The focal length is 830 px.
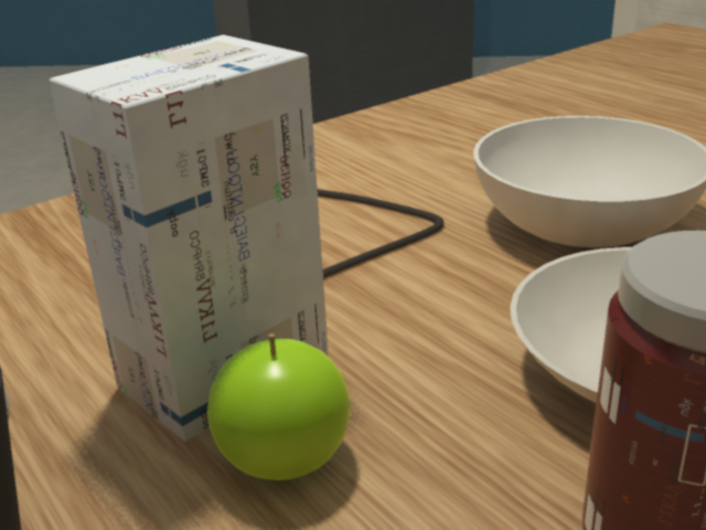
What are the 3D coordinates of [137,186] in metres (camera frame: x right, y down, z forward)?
(-0.089, -0.033, 0.339)

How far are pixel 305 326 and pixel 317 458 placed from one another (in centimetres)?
9.6

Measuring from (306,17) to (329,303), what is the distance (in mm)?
2165

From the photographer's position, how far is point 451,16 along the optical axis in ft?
8.577

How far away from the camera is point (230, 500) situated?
36.8 cm

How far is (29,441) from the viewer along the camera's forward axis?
41.0 cm

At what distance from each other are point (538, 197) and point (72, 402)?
0.980 feet

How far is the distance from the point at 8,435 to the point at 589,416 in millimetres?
267

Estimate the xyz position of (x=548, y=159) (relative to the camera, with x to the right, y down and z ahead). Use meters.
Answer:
(0.150, -0.081, 0.638)

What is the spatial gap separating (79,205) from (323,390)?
14.7 cm

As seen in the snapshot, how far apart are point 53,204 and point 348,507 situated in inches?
16.40

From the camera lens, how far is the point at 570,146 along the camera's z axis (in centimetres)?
63.9

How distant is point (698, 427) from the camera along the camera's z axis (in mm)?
269

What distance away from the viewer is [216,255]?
380 mm

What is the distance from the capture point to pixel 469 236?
0.585 m

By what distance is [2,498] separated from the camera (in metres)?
0.329

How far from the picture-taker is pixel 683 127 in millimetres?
757

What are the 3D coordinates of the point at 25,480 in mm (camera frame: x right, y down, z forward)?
(-153, 101, 385)
